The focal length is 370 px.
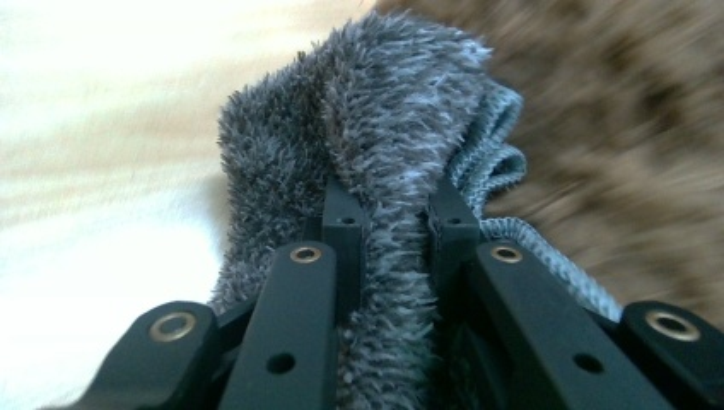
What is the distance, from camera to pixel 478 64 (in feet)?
0.342

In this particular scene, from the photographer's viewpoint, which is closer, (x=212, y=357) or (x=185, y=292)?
(x=212, y=357)

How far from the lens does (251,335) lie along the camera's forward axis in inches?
2.20

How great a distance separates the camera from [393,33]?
3.99 inches

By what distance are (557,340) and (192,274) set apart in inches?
4.73

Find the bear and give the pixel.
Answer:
(617,111)

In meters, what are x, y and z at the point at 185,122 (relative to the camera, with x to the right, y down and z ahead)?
(-0.075, -0.035, 0.157)

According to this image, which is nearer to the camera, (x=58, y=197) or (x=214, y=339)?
(x=214, y=339)

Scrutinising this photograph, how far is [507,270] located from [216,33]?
7.03 inches

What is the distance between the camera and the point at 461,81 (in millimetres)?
102

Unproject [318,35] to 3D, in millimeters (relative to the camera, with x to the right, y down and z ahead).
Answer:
(-25, -96, 208)

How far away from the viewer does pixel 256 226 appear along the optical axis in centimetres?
11.4

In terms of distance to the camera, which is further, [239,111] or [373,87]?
[239,111]

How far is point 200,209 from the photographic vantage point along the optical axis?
0.144 metres

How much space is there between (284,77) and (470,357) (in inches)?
3.78

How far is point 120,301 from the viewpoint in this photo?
0.122 m

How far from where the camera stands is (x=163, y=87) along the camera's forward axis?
0.159 meters

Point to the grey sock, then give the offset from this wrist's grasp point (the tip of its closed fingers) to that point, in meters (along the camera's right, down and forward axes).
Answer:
[376,144], offset (-0.001, -0.011, -0.013)

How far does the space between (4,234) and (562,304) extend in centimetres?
15.8
